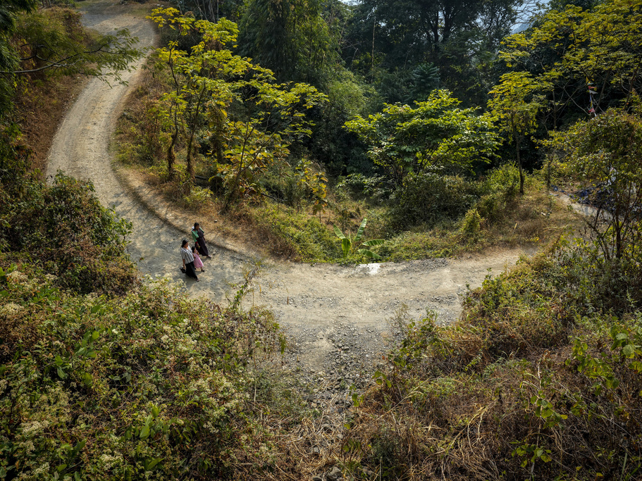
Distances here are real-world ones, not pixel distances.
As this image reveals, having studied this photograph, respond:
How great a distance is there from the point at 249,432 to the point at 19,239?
6576mm

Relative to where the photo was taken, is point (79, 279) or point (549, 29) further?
point (549, 29)

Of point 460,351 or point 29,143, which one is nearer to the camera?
point 460,351

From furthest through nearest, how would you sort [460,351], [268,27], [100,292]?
[268,27] > [100,292] > [460,351]

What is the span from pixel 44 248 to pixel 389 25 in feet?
102

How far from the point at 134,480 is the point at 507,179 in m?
16.3

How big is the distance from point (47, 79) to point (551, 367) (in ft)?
61.9

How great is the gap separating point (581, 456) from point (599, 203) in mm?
6218

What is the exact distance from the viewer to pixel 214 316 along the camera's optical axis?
22.8 ft

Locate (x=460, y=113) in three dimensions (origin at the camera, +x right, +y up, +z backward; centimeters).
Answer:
(594, 542, -1556)

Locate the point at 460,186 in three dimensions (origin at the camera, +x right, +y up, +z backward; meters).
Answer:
(5.49, 2.10, -14.37)

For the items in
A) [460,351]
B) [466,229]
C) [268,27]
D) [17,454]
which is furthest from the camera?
[268,27]

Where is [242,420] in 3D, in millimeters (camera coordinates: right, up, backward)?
(-1063, -2435, -4977)

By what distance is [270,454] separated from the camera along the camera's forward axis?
4497 millimetres

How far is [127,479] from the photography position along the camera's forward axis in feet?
12.0

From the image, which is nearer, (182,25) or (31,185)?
(31,185)

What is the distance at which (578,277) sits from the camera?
24.3ft

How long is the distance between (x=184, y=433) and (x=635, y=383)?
16.7ft

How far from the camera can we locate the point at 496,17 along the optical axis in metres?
29.7

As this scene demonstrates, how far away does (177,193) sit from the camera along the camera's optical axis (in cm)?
1338

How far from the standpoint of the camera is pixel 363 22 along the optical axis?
3086cm

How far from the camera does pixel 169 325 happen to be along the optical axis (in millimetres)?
5691

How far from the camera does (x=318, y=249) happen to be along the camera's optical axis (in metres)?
12.0
